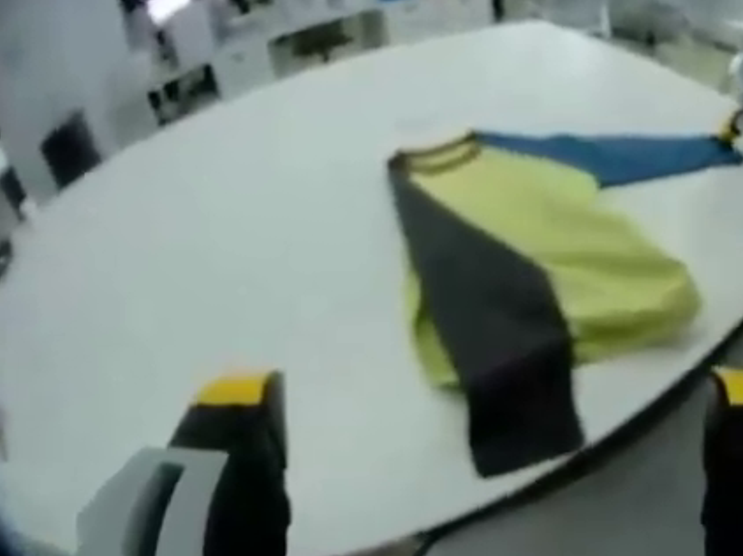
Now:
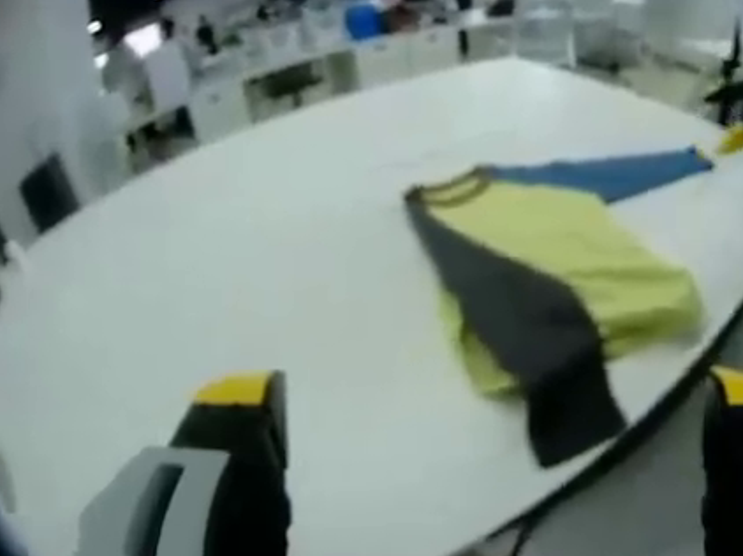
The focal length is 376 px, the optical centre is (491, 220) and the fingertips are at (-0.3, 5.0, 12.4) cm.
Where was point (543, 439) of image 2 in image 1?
[484, 446]
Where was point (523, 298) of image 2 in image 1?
[492, 283]
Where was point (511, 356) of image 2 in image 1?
[463, 349]
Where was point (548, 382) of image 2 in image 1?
[497, 385]
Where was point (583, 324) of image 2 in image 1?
[552, 320]
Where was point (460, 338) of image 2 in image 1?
[416, 323]
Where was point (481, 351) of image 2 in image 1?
[434, 339]
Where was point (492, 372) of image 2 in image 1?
[444, 364]
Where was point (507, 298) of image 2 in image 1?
[474, 282]
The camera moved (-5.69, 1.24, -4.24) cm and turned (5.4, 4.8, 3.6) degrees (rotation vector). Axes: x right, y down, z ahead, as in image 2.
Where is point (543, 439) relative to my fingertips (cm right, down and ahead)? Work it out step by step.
In image 1: (484, 446)
Lens distortion: too large to triangulate
Depth by eye ≈ 27.5 cm
Right of the camera ≈ 4.4 cm
Down from the camera ≈ 18.4 cm
Offset = (right, down, depth) - fingertips = (4.4, 18.4, 27.5) - (-0.3, 5.0, 12.4) = (4.7, 13.4, 15.1) cm
If I closed now, would that point be between the fingertips? no
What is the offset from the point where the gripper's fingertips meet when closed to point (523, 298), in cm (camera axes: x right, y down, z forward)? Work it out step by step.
In image 1: (492, 283)
Lens distortion: small
With the camera's turn undone = (492, 283) rotated by (-5.4, -4.8, -3.6) degrees = (465, 321)
Parallax in x = 465 - 523 = -58 px
Pixels from centre = 465 - 491 = -26 px
Depth = (focal length · move right - pixels from centre · move ahead) / parallax = (376 · (-5.69) - (-26) · (-4.24)) / (-58) = (-2139.44 - 110.24) / (-58) = -2249.68 / (-58) = 38.8 cm
Right of the camera ≈ 3.4 cm
Down from the camera ≈ 8.2 cm
Offset = (right, down, depth) - fingertips = (3.4, 8.2, 38.8) - (-0.3, 5.0, 12.4) = (3.7, 3.2, 26.4) cm
If I closed now, would that point be between the fingertips? no
